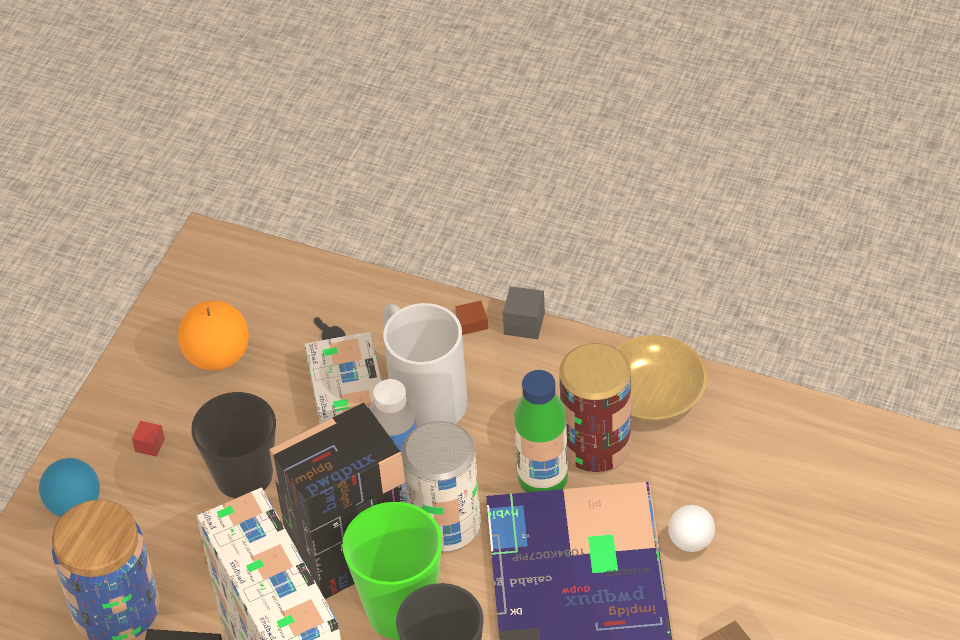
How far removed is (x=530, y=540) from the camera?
2.29m

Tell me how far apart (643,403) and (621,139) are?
1.24 m

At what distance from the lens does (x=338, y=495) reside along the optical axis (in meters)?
2.17

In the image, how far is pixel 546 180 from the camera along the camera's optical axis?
11.623ft

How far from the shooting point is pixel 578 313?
11.104 ft

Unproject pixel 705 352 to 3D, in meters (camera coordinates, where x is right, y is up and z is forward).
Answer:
(0.304, -0.044, 3.331)

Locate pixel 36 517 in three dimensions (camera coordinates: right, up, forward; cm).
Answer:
(-42.1, -18.7, 234.4)

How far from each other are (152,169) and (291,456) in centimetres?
148.8

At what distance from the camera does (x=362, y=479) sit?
2.17 m

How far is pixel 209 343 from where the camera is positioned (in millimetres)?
2400

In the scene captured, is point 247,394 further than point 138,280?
No

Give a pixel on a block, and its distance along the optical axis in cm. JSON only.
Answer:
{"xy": [148, 438], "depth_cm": 236.9}

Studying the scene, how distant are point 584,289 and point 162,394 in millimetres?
1087

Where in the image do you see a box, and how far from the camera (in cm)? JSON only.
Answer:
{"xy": [334, 488], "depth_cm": 215.7}

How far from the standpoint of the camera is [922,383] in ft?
10.77

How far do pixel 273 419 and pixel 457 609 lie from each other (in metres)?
0.28

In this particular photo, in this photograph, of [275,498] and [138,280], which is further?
[138,280]

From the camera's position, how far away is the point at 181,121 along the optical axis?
11.978 feet

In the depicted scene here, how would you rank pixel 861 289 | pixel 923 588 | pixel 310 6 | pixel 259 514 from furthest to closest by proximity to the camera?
pixel 310 6, pixel 861 289, pixel 923 588, pixel 259 514
